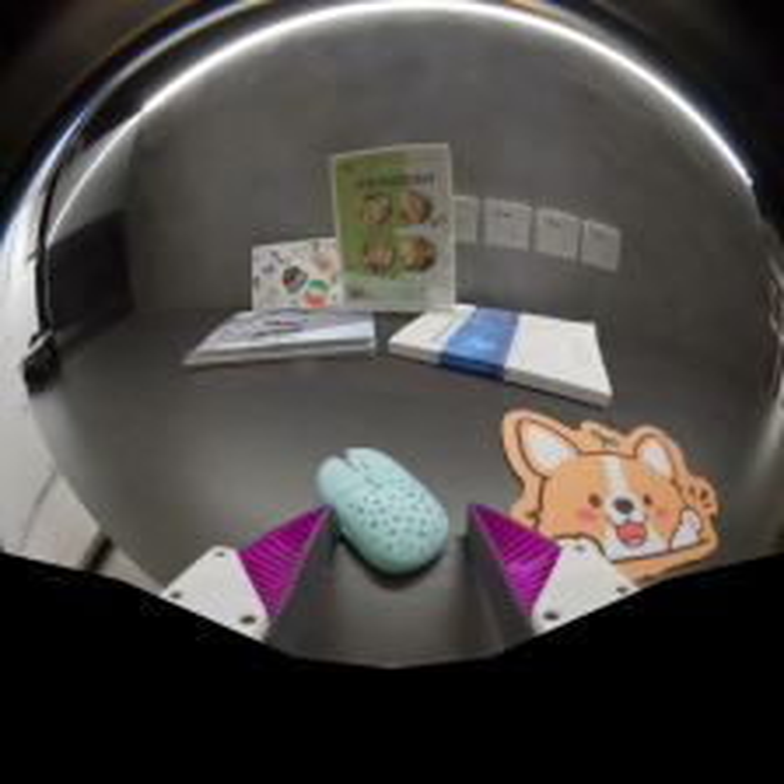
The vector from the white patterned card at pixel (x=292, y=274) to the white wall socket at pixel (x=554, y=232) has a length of 54 cm.
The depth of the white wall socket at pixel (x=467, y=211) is 50 cm.
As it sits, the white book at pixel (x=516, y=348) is 3 cm tall.
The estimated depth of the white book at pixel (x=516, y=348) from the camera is 39 cm.
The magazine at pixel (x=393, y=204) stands 31 cm high.
